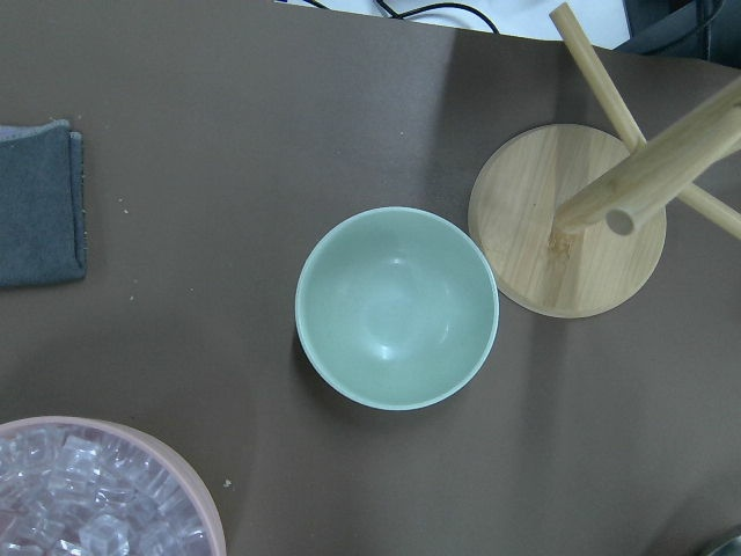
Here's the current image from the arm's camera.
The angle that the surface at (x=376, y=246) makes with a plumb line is 36 deg.
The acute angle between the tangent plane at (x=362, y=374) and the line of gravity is 30 deg.
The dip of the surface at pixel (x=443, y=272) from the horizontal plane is 52 deg.
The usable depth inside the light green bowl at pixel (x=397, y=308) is 4.8 centimeters.
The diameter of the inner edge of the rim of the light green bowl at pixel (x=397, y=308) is 12.6 centimeters.
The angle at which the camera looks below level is 83 deg.
